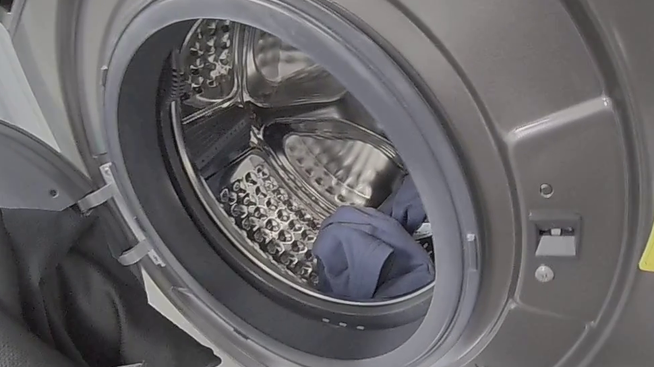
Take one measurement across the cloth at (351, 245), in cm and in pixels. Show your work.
Physical size ~ 10.3 cm
Edge pixels: (313, 253), (411, 235)
Size in the image = sqrt((411 - 313)**2 + (253 - 235)**2) = 100 px
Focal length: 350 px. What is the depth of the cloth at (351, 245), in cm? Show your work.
Depth = focal length * physical size / size in the image = 350 * 10.3 / 100 = 36.1 cm
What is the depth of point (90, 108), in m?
0.299
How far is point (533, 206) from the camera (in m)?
0.126
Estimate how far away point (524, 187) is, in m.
0.125
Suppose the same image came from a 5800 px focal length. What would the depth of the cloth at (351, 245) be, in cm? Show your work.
Depth = focal length * physical size / size in the image = 5800 * 10.3 / 100 = 597.4 cm
